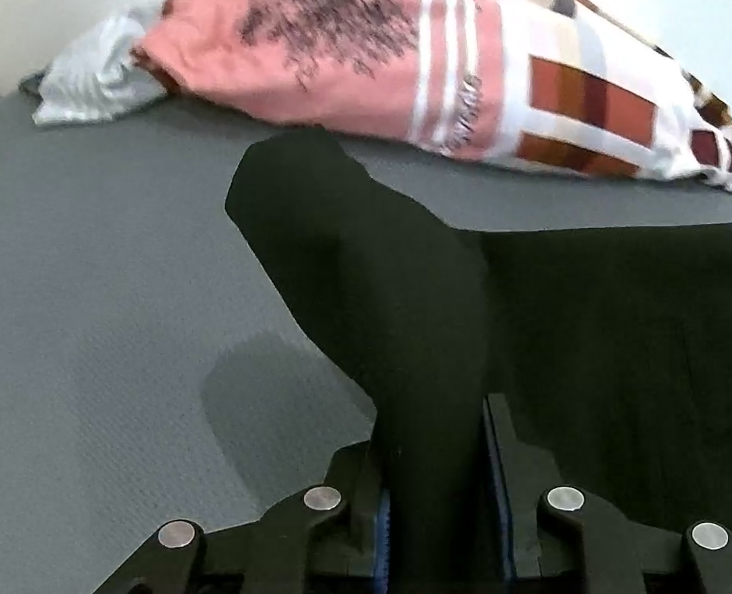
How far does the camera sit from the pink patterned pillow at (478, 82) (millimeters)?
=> about 370 millimeters
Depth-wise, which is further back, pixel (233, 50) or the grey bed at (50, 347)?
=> pixel (233, 50)
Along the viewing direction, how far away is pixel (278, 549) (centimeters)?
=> about 6.9 centimeters
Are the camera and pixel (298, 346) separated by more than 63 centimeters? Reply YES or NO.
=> NO
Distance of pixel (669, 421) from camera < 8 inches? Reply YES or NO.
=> YES
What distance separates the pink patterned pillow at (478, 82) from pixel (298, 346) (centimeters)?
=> about 26.5 centimeters
